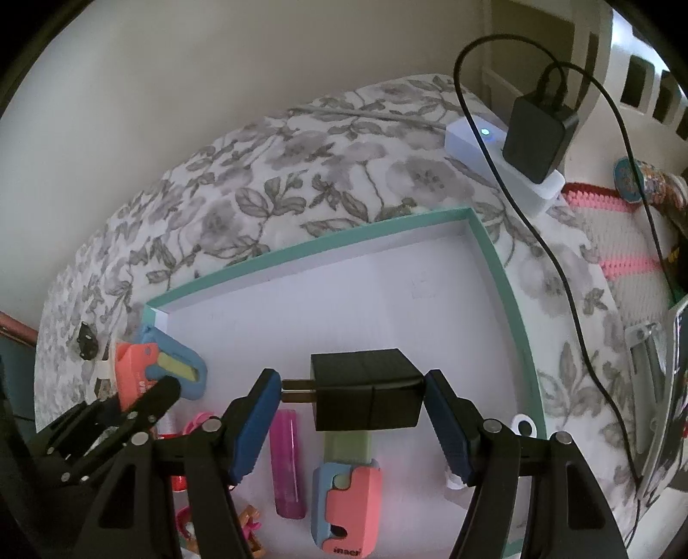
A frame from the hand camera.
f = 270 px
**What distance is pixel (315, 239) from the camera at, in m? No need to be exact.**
0.17 m

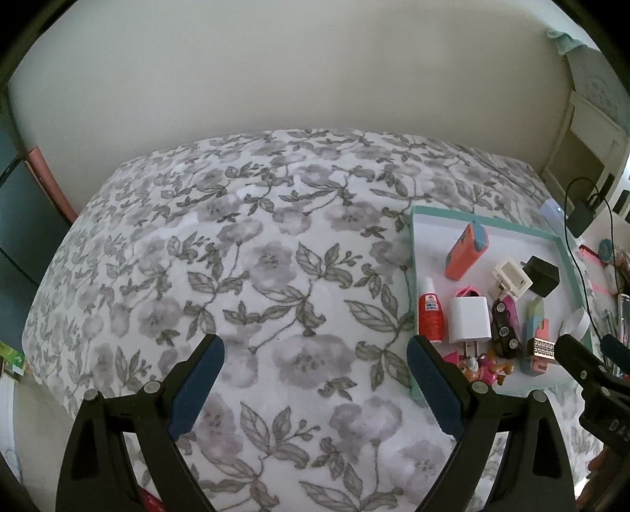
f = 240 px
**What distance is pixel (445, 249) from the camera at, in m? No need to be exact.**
0.28 m

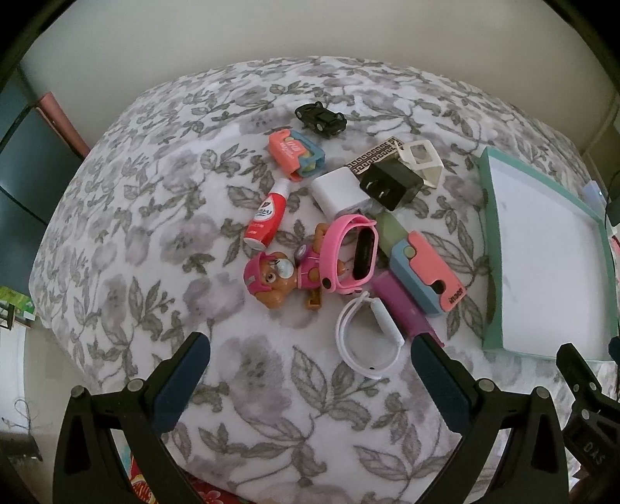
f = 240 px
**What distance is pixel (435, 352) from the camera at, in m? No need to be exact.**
0.09 m

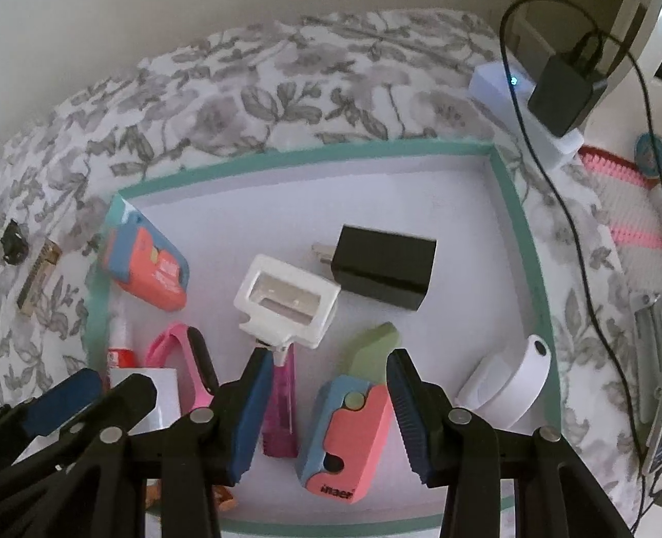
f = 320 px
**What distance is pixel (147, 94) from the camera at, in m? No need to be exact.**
0.29 m

